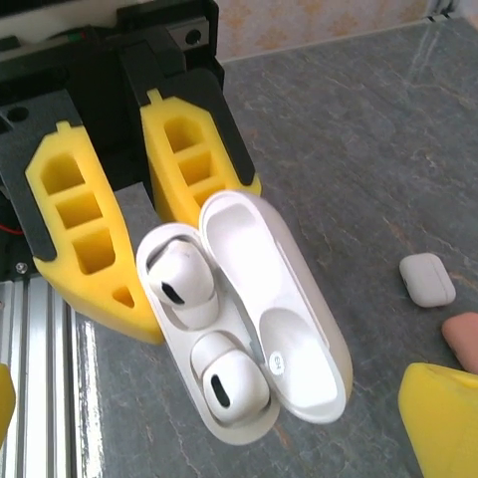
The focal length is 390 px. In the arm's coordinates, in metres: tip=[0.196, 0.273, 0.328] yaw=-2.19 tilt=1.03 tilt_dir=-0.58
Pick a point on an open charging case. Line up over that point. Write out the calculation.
Open charging case: at (286, 289)
Going straight down, the gripper lands at: (207, 383)
Gap right in the picture ≈ 0.019 m
Gap up in the picture ≈ 0.018 m
Picture right, in the arm's axes = (cos(yaw), sin(yaw)) = (cos(-2.19), sin(-2.19)) = (-0.580, -0.814)
Picture up, in the arm's axes = (-sin(yaw), cos(yaw)) = (0.814, -0.580)
Move = gap right · picture right + gap up · picture up = 0.019 · (-0.580, -0.814) + 0.018 · (0.814, -0.580) = (0.004, -0.026) m
New position = tip + move = (0.196, 0.273) + (0.004, -0.026) = (0.200, 0.247) m
Distance to move = √(0.004² + (-0.026)²) = 0.026 m
Lined up already (within 0.02 m)? 0.026 ≥ 0.02, so no
